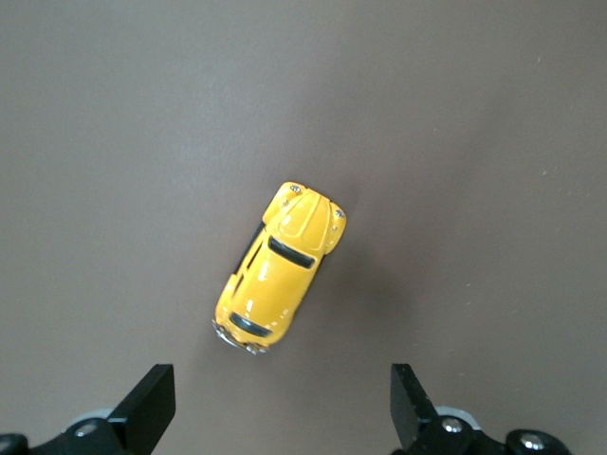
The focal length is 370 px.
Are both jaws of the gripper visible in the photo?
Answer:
Yes, a black jaw can be seen on each side of the bottom edge.
I'm trying to tell which is farther from the camera, the spot at (x=458, y=325) or the spot at (x=273, y=321).
Answer:
the spot at (x=458, y=325)
Estimate the true distance between the point @ (x=455, y=123) and the yellow car @ (x=279, y=267). Roughly is fine.
Answer:
147 mm
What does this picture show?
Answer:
It shows a yellow Beetle-style toy car on a grey surface, viewed from above with black gripper fingers at the bottom edge.
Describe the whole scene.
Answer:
A yellow toy car shaped like a Beetle sits at an angle on a plain grey surface, seen from above. Two black gripper fingers with metal screws reach in from the bottom corners. Soft shadows fall across the surface, and there are a few tiny pale specks on the right.
Estimate how far from the lens the point @ (x=455, y=123) is. Roughly is fine.
Answer:
236 mm
